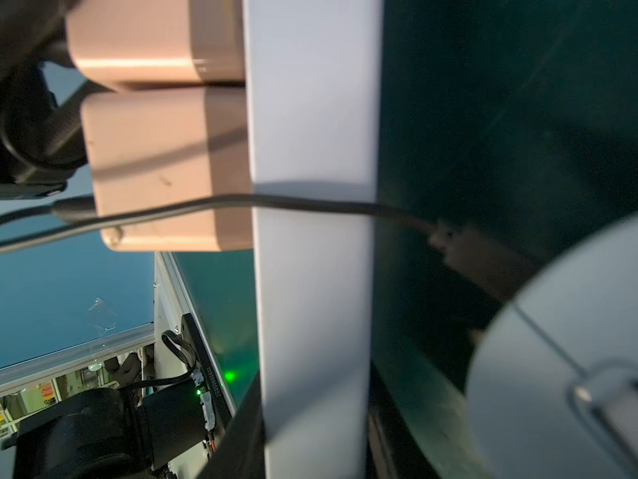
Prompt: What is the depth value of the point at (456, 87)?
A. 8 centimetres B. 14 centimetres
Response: A.

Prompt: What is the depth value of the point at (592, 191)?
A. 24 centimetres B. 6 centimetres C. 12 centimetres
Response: B.

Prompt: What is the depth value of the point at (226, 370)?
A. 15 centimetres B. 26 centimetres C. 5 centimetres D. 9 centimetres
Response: B.

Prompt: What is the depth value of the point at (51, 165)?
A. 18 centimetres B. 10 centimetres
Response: B.

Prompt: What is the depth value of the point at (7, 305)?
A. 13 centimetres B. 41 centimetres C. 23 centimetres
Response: B.

